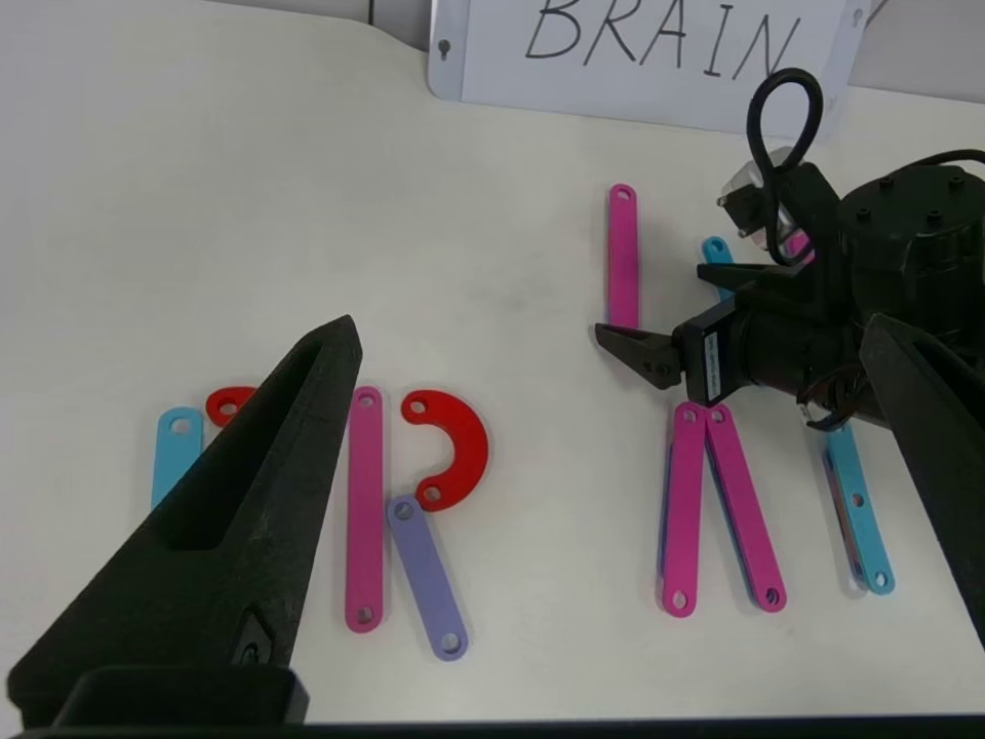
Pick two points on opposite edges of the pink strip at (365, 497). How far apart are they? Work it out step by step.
Physical span ~ 12.8 cm
Endpoints: (363, 632), (367, 387)
Span in the image = sqrt((367 - 363)**2 + (632 - 387)**2) = 245 px
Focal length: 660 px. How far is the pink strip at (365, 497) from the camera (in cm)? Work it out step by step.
Distance = focal length * physical span / span in the image = 660 * 12.8 / 245 = 34.5 cm
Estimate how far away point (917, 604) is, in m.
0.422
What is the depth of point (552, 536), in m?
0.373
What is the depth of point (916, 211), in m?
0.278
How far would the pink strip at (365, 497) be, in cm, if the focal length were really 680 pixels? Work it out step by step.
Distance = focal length * physical span / span in the image = 680 * 12.8 / 245 = 35.5 cm
